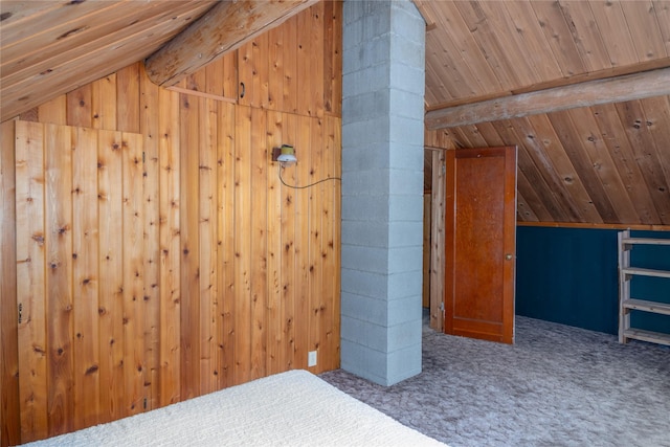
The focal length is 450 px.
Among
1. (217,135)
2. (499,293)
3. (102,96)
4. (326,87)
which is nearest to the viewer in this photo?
(102,96)

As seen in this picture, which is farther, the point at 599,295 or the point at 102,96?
the point at 599,295

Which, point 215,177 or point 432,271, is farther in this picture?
point 432,271

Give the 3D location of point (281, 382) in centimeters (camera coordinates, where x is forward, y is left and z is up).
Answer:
(231, 28, -82)

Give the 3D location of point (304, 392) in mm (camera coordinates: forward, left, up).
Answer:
(2195, 151, -822)

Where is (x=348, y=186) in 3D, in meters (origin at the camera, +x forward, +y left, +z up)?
(3.67, -0.11, 0.30)

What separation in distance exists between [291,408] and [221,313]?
4.05 ft

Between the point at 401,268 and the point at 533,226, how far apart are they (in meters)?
2.88

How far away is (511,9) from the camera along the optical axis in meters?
3.31

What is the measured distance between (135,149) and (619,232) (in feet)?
14.9

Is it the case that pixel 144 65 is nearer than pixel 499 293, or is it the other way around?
pixel 144 65

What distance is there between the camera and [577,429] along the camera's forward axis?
107 inches

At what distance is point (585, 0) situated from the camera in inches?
119

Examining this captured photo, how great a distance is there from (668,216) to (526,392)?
2.47 metres

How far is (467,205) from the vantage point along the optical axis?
481cm

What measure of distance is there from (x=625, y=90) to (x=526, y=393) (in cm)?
236

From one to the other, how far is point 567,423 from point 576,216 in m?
2.87

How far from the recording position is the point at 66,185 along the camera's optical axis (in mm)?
2457

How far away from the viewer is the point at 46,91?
6.89 ft

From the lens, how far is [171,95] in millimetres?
2842

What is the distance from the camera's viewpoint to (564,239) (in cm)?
521

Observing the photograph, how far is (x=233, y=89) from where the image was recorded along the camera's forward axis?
3.11 m

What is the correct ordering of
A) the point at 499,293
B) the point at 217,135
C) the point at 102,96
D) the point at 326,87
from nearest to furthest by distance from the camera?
the point at 102,96
the point at 217,135
the point at 326,87
the point at 499,293
